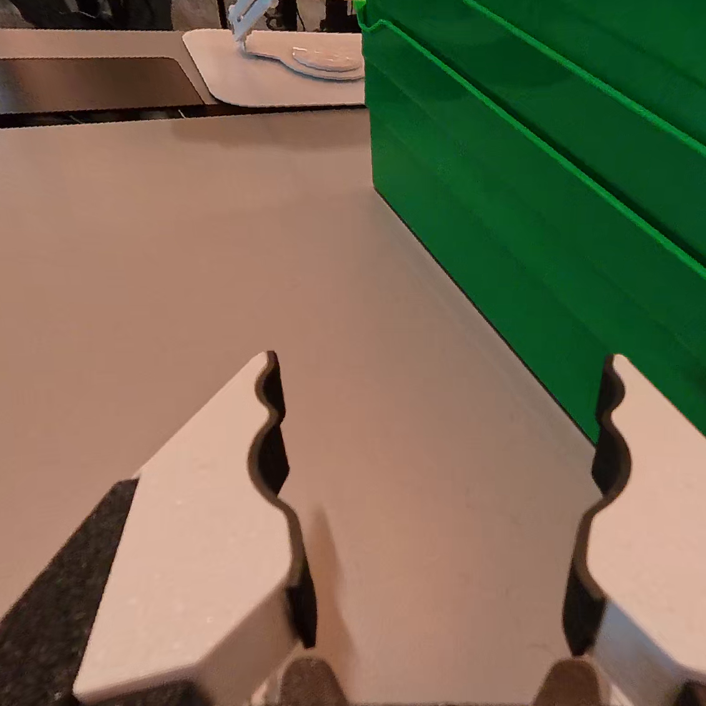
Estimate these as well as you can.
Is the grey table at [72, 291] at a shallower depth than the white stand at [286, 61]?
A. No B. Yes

B. Yes

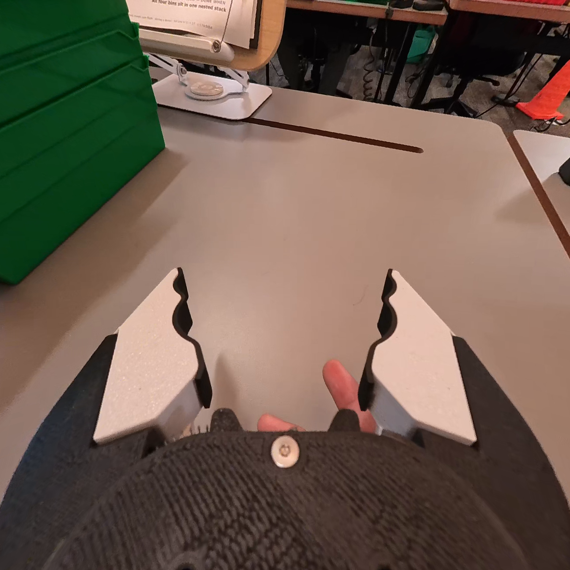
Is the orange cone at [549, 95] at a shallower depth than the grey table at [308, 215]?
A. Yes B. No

B. No

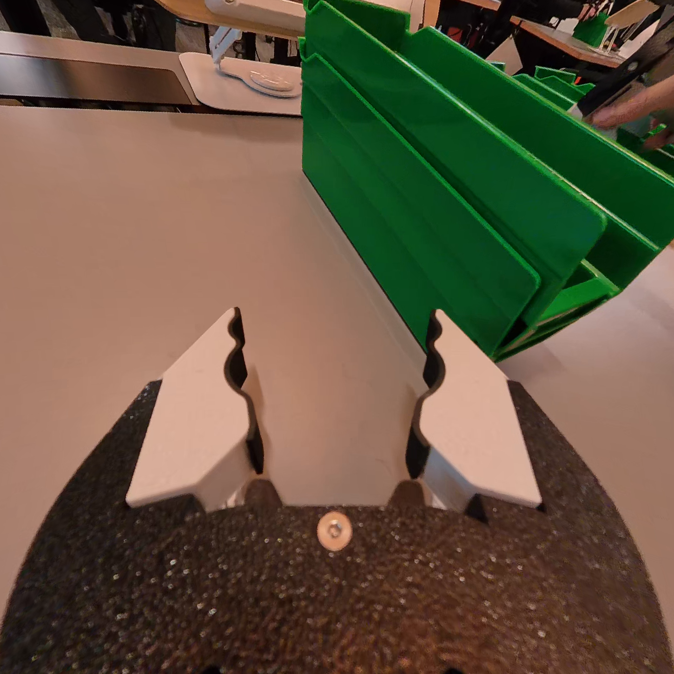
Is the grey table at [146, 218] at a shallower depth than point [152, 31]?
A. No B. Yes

B. Yes

